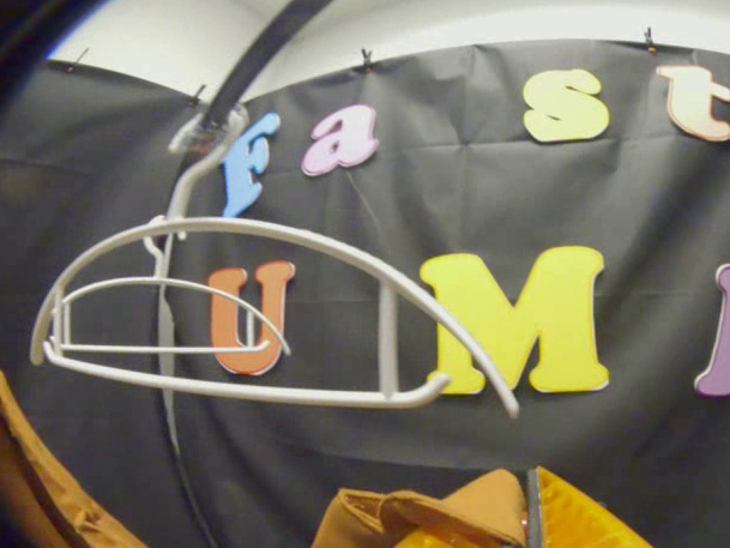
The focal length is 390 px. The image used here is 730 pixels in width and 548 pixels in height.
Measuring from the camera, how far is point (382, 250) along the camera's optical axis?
0.839m

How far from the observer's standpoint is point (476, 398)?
0.655 metres

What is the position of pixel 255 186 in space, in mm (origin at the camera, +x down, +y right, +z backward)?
(-274, -322, -1034)

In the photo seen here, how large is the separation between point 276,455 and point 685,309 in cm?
95.5

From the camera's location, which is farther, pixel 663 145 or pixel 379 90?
pixel 379 90

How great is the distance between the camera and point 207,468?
0.908 metres

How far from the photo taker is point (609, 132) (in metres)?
0.684

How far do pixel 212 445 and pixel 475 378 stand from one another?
0.750m

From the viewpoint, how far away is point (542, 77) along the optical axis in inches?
31.37

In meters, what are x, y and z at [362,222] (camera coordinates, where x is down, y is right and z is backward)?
(-0.132, -0.010, -0.881)

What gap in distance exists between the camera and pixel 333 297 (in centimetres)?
86.4

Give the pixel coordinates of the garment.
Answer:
[396,517]

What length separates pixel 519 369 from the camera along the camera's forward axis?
63.5 centimetres

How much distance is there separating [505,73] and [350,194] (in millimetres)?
532

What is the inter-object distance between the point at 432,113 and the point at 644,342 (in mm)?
784

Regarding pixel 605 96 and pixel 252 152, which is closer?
pixel 605 96

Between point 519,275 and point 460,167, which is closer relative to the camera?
point 519,275

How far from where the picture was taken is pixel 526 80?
2.667ft
